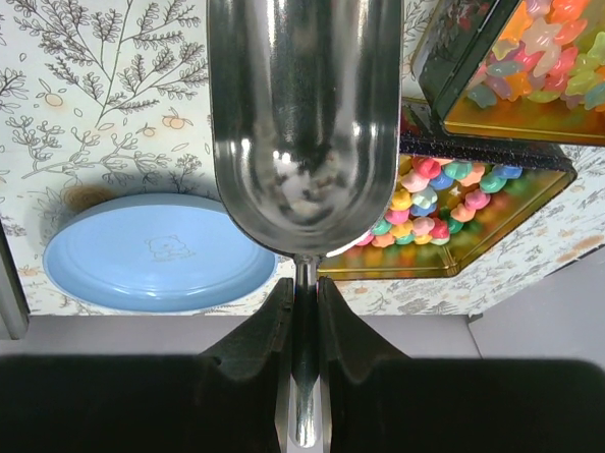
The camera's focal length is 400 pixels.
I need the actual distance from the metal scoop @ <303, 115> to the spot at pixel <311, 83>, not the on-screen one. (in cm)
approximately 0.9 cm
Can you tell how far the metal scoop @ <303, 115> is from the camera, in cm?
approximately 12.1 cm
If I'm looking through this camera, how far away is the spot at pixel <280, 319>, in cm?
approximately 9.8 cm
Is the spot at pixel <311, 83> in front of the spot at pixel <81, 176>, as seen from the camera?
yes
